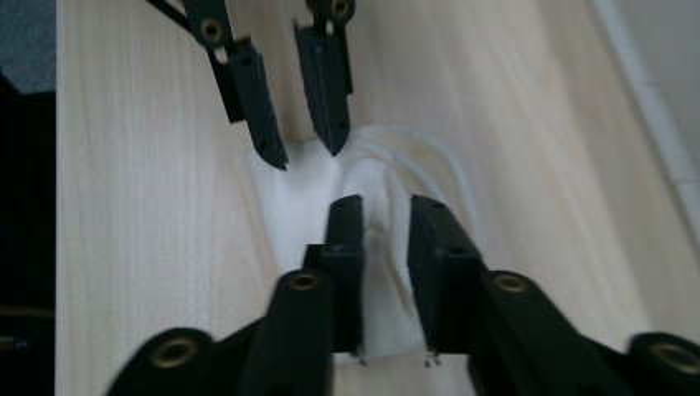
If you measured from the camera, would the cloth @ (383,175) or the surface at (324,141) be closer? Reply in plain English.
The nearer to the camera, of the cloth @ (383,175) and the surface at (324,141), is the surface at (324,141).
The surface at (372,28) nearer to the lens than the surface at (297,192)?
Nope.
I need to know: is the surface at (203,368) over 1 inch from the camera?
Yep.
